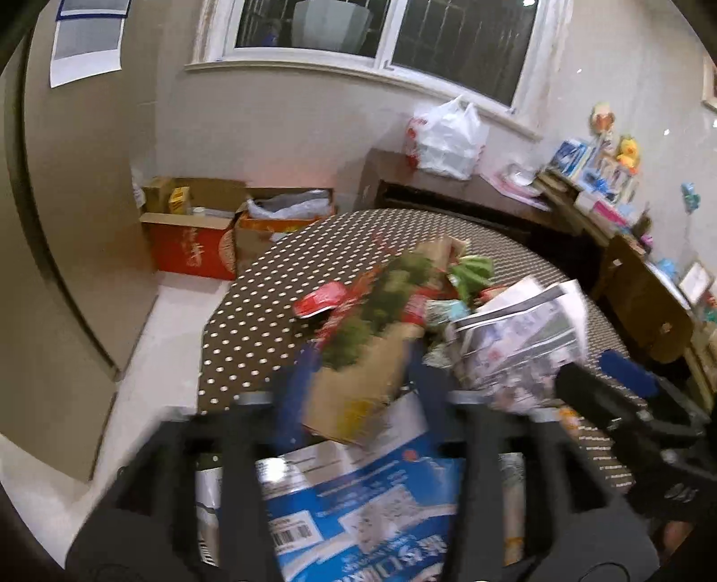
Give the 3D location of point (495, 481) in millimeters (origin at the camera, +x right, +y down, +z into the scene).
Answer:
(31, 47, 45)

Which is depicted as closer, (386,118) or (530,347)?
(530,347)

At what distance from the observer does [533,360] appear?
175 millimetres

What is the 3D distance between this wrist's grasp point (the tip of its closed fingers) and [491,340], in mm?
120

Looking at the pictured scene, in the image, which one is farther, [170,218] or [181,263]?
[181,263]

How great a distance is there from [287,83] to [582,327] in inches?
45.97

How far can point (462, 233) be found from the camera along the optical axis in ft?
1.423

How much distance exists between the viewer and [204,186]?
109.8cm

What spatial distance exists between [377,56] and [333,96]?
0.286m

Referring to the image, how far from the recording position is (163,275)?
43.64 inches

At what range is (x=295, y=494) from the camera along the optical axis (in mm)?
119

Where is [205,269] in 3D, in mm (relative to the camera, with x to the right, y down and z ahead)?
(-729, -28, 1145)

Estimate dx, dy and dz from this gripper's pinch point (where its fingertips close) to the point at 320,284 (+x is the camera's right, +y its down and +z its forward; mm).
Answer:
(-40, -26, 140)

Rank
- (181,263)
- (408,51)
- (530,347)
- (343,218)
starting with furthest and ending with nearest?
(181,263) > (408,51) > (343,218) > (530,347)

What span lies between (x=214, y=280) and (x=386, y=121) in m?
1.046

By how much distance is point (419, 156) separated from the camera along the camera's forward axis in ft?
3.018

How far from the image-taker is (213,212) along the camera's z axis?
1.169m

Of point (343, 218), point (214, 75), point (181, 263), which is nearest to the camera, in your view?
point (343, 218)

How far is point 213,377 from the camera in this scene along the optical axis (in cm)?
16.9

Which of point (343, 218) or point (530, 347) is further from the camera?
point (343, 218)

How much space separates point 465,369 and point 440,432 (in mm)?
141

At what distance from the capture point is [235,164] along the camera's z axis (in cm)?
107.0

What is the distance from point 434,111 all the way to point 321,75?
46.0cm

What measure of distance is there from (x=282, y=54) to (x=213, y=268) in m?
1.029

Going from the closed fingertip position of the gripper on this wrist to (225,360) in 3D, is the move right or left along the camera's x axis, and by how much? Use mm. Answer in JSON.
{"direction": "left", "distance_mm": 102}

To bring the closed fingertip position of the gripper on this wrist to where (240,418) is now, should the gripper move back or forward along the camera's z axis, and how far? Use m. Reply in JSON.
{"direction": "back", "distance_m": 0.062}

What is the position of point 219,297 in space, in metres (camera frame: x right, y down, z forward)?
(-0.628, 0.099, 1.112)
